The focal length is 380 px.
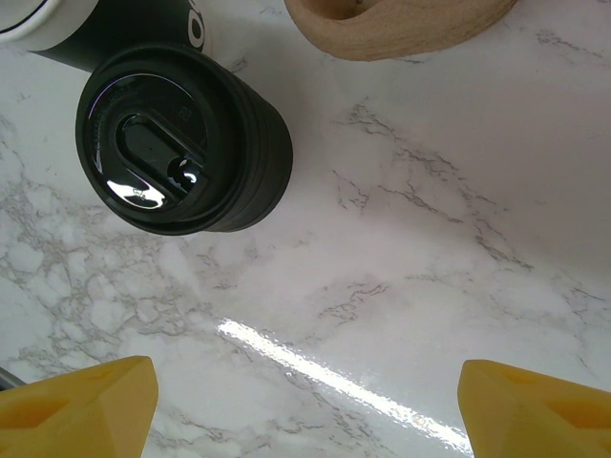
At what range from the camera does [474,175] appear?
191 mm

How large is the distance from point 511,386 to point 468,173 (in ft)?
0.460

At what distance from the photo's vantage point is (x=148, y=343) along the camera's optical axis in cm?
25.7

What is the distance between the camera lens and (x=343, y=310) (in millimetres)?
213

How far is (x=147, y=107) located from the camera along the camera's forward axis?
161 millimetres

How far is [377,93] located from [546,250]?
11.8 centimetres

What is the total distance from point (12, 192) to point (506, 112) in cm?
36.1

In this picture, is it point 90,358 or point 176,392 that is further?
point 90,358

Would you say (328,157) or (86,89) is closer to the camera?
(86,89)

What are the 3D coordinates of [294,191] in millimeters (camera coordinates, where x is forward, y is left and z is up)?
(224, 6, 24)

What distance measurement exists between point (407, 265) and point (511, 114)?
9.2 centimetres

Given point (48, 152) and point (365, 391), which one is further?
point (48, 152)

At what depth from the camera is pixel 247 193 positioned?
18.5 cm

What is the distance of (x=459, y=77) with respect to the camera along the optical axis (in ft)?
0.638

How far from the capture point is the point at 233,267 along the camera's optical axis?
23.6cm

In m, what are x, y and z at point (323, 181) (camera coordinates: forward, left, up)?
(0.218, -0.010, 0.029)

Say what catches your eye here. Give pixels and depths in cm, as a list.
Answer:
- coffee [181, 148]: 16.1 cm

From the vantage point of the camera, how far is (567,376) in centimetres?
17.6
